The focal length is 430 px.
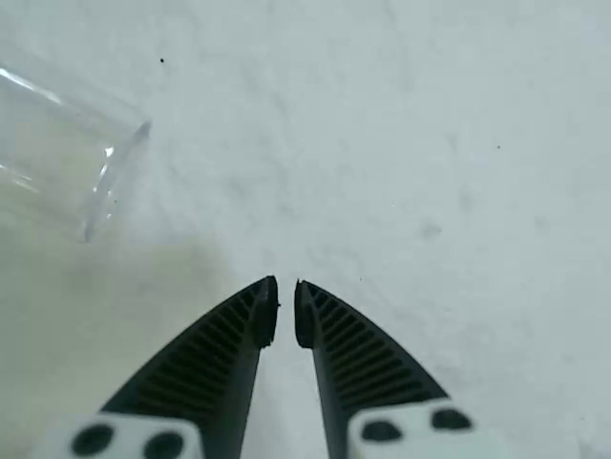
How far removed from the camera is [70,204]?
15.3 cm

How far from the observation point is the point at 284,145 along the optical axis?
0.550 ft

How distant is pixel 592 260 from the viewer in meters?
0.208

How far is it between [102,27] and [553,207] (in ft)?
0.653

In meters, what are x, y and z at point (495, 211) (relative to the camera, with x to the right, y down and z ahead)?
(0.086, -0.006, 0.192)

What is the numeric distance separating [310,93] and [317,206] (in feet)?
0.143

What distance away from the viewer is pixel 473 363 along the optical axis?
0.199 m

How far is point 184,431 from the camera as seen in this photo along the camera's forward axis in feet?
0.246

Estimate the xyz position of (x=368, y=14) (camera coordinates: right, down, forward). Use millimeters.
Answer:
(26, -82, 168)

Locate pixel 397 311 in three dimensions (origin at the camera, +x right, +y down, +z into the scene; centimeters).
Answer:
(4.2, 3.7, 18.7)

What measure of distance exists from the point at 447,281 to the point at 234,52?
12.9 cm

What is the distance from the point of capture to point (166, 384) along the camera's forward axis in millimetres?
90

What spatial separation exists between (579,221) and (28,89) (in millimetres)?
234

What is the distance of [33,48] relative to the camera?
0.146 m

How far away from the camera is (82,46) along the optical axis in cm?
15.2

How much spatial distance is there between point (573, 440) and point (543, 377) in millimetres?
43

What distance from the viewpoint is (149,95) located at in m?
0.159

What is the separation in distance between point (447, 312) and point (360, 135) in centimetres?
8.7
